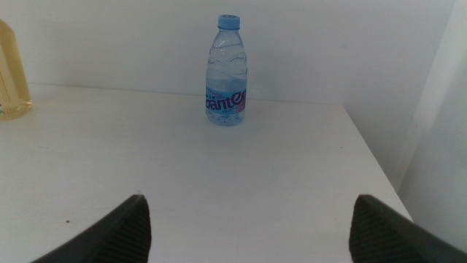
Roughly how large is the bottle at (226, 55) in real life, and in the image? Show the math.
Physical size ≈ 16.8 cm
Edge pixels: (226, 14), (226, 125)
Apparent size = 125 - 14 = 111 px
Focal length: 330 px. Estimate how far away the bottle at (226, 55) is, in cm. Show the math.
Distance = focal length × physical size / apparent size = 330 × 16.8 / 111 = 49.9 cm
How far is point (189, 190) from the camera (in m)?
0.39
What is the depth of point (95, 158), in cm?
43.2
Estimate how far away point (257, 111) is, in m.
0.60
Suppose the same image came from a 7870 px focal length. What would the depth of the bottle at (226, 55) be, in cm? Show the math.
Distance = focal length × physical size / apparent size = 7870 × 16.8 / 111 = 1191.1 cm
